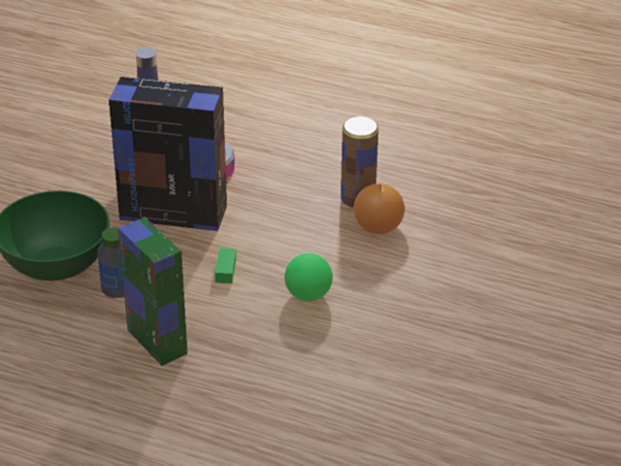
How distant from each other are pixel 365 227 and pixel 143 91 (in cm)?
37.2

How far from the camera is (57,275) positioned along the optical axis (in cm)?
203.2

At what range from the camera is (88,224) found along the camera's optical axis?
213.1cm

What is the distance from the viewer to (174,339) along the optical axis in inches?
76.11

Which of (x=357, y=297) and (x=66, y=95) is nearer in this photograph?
(x=357, y=297)

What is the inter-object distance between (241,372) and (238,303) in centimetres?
13.7

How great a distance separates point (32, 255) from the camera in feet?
6.940

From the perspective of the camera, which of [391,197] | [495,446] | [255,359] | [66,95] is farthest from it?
[66,95]

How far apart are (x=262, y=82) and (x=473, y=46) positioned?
1.258 feet

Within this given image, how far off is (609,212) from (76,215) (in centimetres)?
78.7

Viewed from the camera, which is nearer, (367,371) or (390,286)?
(367,371)

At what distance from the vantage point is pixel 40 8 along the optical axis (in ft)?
8.769

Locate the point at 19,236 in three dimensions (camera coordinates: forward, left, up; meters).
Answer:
(2.119, 0.414, -0.005)

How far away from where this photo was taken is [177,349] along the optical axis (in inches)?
76.68

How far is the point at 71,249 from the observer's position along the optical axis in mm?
2128

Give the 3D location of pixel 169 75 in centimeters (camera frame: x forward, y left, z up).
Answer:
(250.1, 23.7, 26.5)

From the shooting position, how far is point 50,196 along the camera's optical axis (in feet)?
6.995
